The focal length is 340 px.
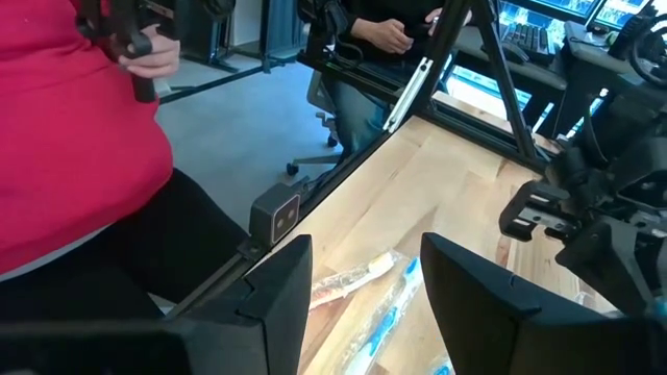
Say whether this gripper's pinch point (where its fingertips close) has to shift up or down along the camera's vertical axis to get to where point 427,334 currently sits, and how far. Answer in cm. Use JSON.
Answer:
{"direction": "down", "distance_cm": 11.5}

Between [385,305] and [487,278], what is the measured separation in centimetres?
26.0

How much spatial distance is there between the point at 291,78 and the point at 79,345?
2.689 metres

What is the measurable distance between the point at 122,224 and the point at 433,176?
1.599 feet

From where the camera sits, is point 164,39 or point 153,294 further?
point 153,294

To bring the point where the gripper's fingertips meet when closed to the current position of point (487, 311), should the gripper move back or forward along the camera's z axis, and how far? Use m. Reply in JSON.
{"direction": "back", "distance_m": 0.041}

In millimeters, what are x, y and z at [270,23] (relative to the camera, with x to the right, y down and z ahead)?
(-510, -1201, 2464)

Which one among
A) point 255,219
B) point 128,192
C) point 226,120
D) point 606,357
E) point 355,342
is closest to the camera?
point 606,357

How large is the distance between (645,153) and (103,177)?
0.601m

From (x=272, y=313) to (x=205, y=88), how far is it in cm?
236.5

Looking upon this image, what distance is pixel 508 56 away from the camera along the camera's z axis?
3.050ft

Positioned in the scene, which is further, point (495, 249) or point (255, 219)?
point (495, 249)

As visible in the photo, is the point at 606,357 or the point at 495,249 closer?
the point at 606,357

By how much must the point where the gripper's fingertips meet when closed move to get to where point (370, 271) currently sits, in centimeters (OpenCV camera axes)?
(2.0, 6.5, 22.7)

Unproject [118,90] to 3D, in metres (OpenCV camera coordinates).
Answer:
(-0.333, -0.146, 0.503)

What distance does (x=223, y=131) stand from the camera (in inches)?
72.76

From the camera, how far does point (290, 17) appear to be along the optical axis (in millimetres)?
2581

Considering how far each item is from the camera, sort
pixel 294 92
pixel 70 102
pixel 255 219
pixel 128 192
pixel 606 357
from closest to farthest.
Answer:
pixel 606 357, pixel 255 219, pixel 70 102, pixel 128 192, pixel 294 92

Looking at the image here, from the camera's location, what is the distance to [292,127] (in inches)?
79.92

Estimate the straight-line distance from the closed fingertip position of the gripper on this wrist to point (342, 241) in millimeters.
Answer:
262

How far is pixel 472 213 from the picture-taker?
0.461 meters

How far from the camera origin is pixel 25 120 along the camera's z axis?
39.6 centimetres

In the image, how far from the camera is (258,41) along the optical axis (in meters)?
2.647

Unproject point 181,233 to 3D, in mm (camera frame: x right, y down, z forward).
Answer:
(-255, 75, 543)

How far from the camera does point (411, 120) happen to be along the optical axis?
2.083 feet

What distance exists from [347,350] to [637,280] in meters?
0.216

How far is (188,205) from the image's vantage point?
585 millimetres
